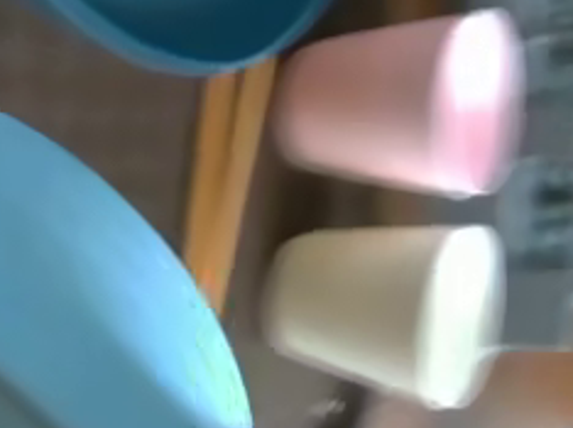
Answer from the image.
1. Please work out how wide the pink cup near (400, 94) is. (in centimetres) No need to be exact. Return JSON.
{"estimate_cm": 7}
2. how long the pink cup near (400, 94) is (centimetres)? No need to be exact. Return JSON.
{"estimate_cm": 11}
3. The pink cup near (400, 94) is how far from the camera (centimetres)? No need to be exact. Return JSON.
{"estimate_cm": 31}
